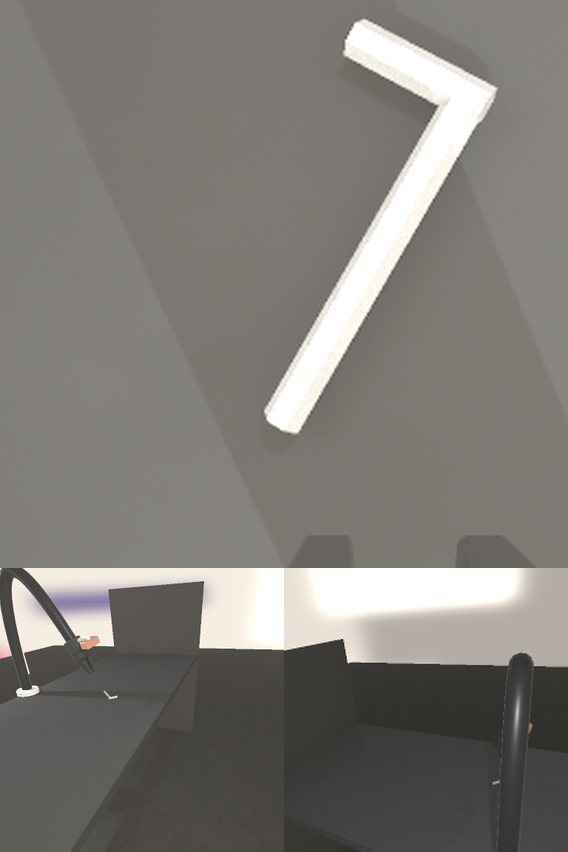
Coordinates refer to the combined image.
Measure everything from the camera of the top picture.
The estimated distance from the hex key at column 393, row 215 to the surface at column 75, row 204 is 8 cm.
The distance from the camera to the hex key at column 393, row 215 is 20 cm.
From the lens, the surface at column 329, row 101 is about 21 cm away.
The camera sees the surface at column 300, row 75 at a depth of 21 cm.
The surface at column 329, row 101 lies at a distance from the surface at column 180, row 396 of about 8 cm.
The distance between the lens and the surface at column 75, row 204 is 23 cm.
